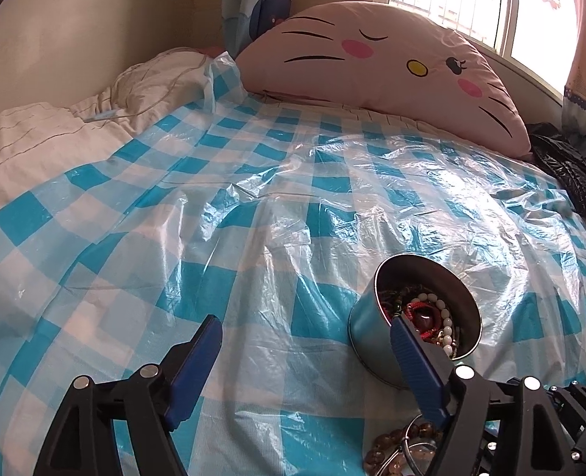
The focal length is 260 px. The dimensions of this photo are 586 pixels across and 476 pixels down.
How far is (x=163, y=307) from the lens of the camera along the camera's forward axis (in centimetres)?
17.7

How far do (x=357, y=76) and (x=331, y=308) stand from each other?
74.3cm

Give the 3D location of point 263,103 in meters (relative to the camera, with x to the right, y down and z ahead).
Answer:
(-0.089, -0.392, 0.689)

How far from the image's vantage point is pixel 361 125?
668 millimetres

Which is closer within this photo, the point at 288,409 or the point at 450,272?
the point at 288,409

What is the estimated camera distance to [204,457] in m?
0.101

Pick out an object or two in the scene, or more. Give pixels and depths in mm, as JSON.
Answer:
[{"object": "large pink cat-face pillow", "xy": [392, 63], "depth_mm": 632}, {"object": "tin", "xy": [375, 347], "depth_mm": 156}, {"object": "bead-filled lid", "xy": [396, 462], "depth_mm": 102}]

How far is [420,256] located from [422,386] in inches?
5.80

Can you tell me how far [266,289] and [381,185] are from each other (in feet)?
0.922

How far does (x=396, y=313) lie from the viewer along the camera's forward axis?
0.188 meters

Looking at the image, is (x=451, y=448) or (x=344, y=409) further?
(x=344, y=409)

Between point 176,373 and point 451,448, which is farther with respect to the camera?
point 176,373

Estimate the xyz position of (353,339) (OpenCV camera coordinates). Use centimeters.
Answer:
(4.5, 7.5, 17.9)

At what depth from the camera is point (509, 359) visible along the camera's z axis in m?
0.161

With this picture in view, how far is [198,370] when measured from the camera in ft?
0.275

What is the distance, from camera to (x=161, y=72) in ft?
1.709

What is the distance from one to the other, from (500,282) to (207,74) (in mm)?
661

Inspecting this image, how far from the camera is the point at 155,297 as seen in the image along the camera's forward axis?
0.180 m
